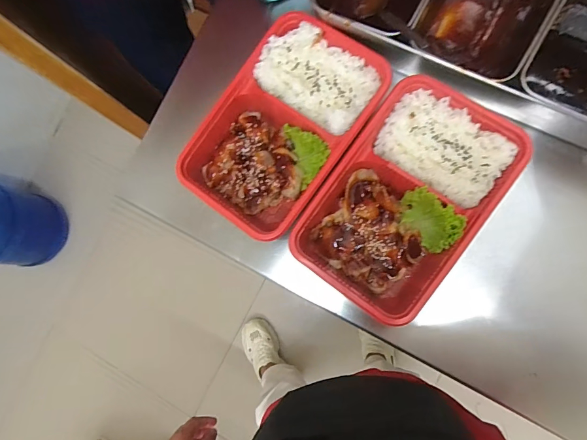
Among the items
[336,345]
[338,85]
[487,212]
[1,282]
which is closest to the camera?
[487,212]

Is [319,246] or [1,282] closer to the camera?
[319,246]

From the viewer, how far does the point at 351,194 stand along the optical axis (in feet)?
1.300

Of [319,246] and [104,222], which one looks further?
[104,222]

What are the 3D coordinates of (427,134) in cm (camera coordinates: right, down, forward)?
(12.9, -8.2, 36.8)

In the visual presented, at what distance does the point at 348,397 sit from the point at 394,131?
0.269 m

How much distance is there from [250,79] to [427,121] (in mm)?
186

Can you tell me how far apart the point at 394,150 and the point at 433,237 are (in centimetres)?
9.8

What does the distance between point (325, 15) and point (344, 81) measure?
6.4cm

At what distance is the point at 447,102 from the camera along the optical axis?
369mm

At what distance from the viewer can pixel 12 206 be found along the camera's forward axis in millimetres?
1123

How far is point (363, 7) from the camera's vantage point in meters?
0.423

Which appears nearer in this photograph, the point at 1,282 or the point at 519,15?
the point at 519,15

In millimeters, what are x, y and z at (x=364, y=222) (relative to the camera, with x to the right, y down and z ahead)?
(73, 3, 387)

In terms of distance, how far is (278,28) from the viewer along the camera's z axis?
1.332 feet

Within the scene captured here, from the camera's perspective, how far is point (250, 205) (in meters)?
0.411

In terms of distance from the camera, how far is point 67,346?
5.800ft

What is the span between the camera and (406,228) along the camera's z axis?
0.383m

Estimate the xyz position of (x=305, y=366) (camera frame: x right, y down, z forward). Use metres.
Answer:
(0.039, 0.470, 1.181)

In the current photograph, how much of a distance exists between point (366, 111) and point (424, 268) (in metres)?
0.168

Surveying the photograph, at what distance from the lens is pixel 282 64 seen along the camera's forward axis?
1.310 ft

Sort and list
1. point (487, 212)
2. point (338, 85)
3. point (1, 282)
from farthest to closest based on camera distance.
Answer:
point (1, 282)
point (338, 85)
point (487, 212)

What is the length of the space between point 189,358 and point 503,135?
5.349 ft
